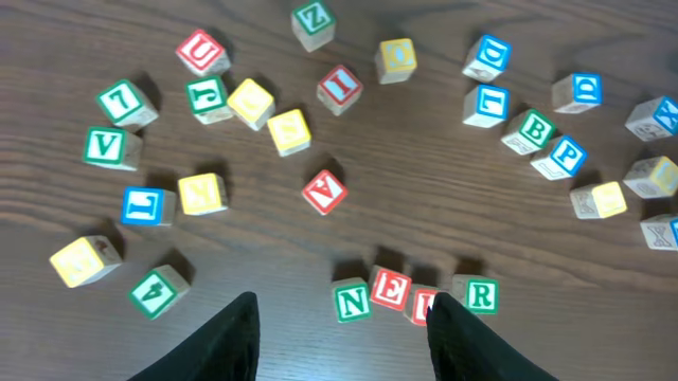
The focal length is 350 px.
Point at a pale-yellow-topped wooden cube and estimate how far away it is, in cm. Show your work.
Position in the image: (250, 101)
Edge pixels: (235, 90), (268, 118)
Span in the image = √((268 - 235)² + (118 - 90)²) = 43 px
Real span ≈ 3.7 cm
Distance = focal length · real span / span in the image = 350 · 3.7 / 43 = 30.1 cm
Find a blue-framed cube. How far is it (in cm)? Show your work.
Position in the image: (149, 202)
Edge pixels: (147, 224), (149, 187)
Span in the image = √((149 - 147)² + (224 - 187)²) = 37 px
Real span ≈ 3.0 cm
Distance = focal length · real span / span in the image = 350 · 3.0 / 37 = 28.4 cm
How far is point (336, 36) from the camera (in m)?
0.344
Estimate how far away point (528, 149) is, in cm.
33.8
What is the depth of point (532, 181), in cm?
35.3
